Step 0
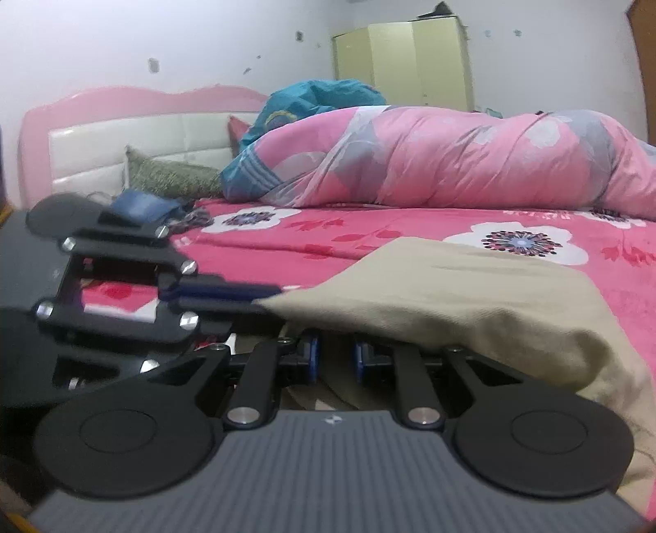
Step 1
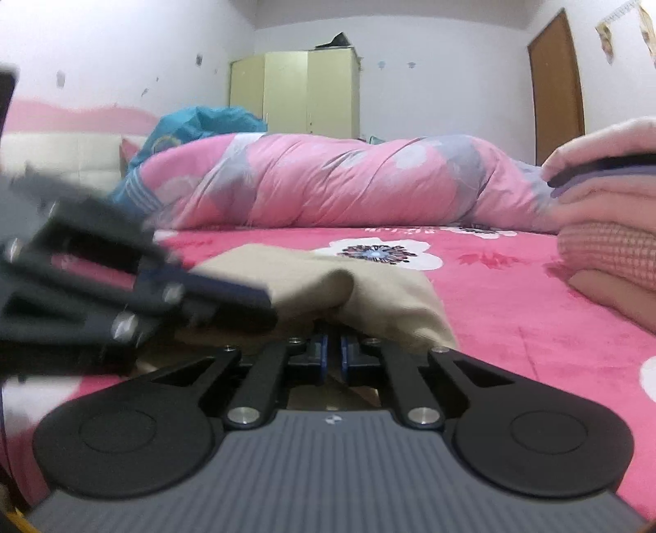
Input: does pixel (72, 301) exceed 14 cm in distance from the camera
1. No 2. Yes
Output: 1
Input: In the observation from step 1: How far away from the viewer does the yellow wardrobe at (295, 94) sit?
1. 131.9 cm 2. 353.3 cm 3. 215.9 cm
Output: 3
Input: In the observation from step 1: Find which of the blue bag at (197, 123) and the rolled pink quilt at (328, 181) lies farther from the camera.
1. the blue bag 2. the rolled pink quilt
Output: 1
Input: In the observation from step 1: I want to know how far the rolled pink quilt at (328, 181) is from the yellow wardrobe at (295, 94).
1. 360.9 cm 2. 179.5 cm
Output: 2
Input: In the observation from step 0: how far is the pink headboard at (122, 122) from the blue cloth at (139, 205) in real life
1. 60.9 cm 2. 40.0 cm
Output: 1
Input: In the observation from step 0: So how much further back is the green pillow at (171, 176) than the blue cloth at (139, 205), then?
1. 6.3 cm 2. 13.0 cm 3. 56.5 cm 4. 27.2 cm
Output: 4
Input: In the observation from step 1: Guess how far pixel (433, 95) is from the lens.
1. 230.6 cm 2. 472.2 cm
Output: 1
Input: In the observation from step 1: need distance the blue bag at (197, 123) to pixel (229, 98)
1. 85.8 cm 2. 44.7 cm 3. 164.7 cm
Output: 3
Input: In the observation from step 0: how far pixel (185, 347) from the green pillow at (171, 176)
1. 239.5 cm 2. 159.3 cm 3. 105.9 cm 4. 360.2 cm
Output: 3
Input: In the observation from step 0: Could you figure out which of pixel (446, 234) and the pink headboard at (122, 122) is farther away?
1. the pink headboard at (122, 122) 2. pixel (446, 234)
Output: 1
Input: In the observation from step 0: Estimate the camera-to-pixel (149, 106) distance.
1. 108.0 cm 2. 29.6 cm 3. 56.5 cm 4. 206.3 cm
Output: 1
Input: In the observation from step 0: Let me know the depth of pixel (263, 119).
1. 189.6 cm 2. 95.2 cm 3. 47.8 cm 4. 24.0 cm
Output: 2
